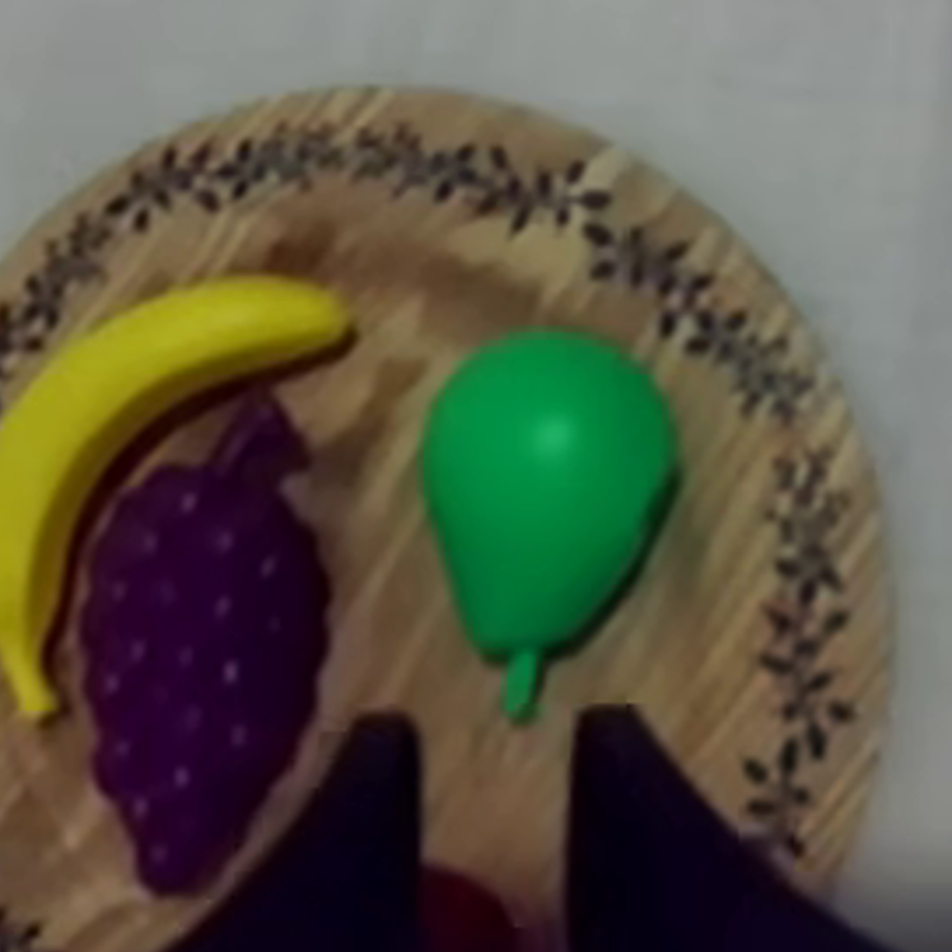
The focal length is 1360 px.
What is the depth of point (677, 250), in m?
0.376
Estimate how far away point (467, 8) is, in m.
0.419
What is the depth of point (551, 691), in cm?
37.6
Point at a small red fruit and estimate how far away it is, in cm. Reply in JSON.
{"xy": [467, 946], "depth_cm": 33.6}
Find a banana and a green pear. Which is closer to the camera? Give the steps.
Banana: at (106, 439), depth ≈ 39.6 cm
Green pear: at (554, 491), depth ≈ 32.9 cm
Comparison: 32.9 < 39.6
Closer: green pear
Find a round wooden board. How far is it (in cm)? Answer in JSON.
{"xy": [796, 523], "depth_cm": 35.7}
